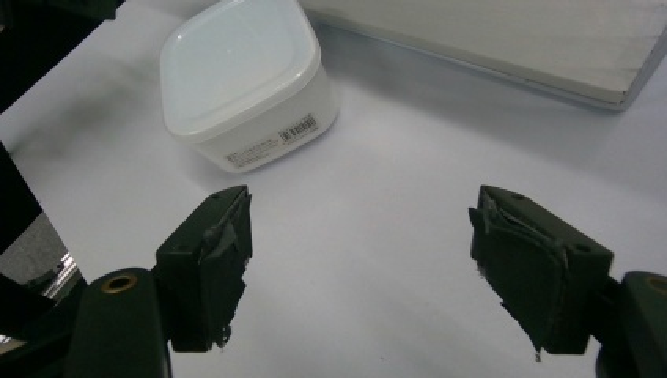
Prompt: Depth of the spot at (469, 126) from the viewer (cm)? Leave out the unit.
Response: 22.2

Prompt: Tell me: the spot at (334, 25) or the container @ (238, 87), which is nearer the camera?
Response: container @ (238, 87)

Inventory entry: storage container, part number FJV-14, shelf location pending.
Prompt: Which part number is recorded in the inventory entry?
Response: FJV-14

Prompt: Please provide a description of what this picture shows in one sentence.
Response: Two black gripper jaws with worn, torn padding extend over a white surface, on which a white lidded plastic container stands near a pale, flat-sided object.

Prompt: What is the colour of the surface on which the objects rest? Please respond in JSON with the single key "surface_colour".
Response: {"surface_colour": "white"}

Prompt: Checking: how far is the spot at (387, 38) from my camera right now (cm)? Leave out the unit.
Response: 27.2

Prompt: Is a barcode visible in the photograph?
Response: Yes, a barcode is visible in the photograph.

